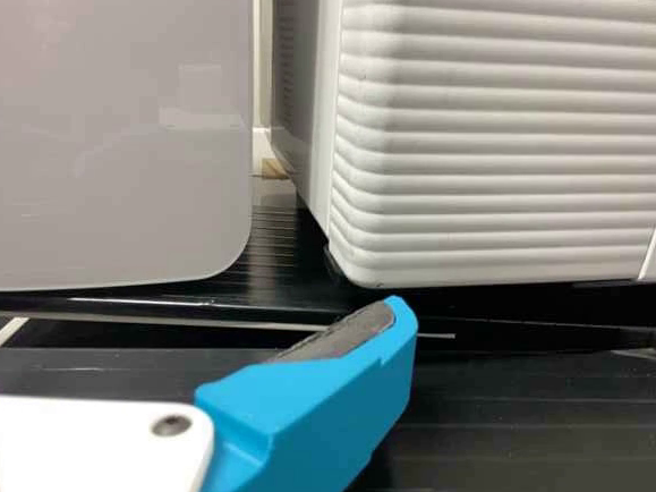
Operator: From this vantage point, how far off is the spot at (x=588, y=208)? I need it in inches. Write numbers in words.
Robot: ten inches
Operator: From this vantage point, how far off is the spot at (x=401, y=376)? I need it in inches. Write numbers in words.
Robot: five inches
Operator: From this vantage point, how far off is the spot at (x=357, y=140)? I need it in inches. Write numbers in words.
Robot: nine inches
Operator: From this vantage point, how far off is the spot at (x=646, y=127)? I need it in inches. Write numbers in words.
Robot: nine inches
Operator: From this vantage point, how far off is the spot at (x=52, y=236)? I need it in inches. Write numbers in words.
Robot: ten inches
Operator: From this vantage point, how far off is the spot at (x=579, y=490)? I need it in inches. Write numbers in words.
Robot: eight inches
